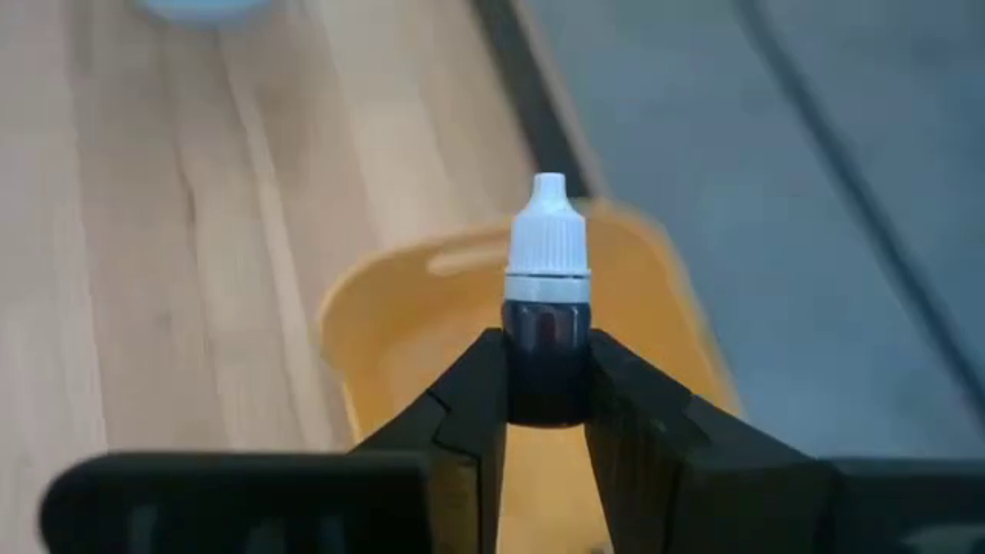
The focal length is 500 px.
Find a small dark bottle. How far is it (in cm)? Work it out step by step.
Location: (548, 277)
Opposite edges: (546, 174), (546, 427)
Apparent span = 427 − 174 = 253 px
True span ≈ 5.1 cm
Depth = focal length × true span / apparent span = 500 × 5.1 / 253 = 10.1 cm
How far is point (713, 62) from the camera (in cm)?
139.2
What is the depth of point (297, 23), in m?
0.308
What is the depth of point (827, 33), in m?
1.492
